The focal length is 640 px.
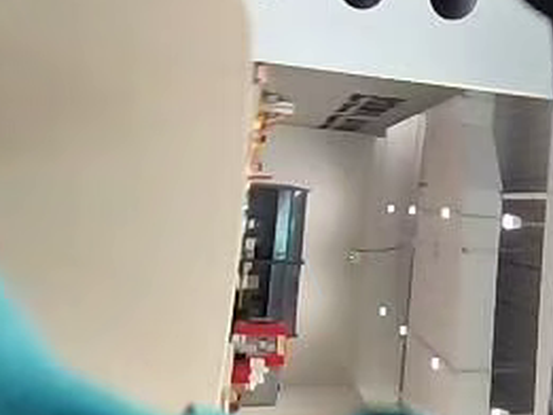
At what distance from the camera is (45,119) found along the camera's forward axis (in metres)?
0.33

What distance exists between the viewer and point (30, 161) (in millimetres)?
335

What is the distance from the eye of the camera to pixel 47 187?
34.1 centimetres

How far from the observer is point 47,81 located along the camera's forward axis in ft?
1.06

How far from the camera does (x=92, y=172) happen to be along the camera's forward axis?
346mm

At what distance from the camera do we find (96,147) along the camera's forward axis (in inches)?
13.47

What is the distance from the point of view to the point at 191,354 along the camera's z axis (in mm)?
393
